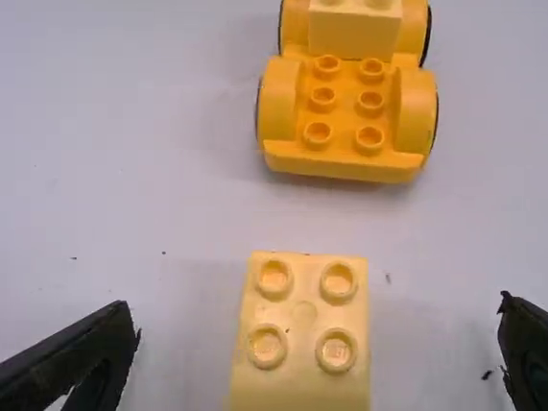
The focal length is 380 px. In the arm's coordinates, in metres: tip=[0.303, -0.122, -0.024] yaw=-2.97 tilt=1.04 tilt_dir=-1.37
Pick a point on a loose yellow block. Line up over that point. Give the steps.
Loose yellow block: at (302, 383)
Spot straight below the gripper: (317, 320)
Gap right in the image: about -0.004 m
Gap up in the image: about -0.015 m
Image right, in the arm's axes = (cos(yaw), sin(yaw)) = (cos(-2.97), sin(-2.97)) = (-0.985, -0.171)
Image up, in the arm's axes = (-sin(yaw), cos(yaw)) = (0.171, -0.985)
Move = gap right * image right + gap up * image up = -0.004 * (-0.985, -0.171) + (-0.015) * (0.171, -0.985) = (0.001, 0.015) m
Target = tip + move = (0.303, -0.122) + (0.001, 0.015) = (0.304, -0.107) m
Distance to move = sqrt(0.001^2 + 0.015^2) = 0.015 m
Already lined up (within 0.02 m)? 0.015 < 0.02, so yes
